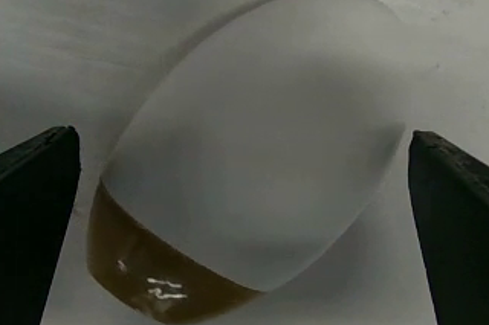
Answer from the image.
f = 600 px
how much to nudge the hand left or right for the small bottle
In millimetres, please. 5 right
Camera distance of the small bottle in millimetres? Number only. 160
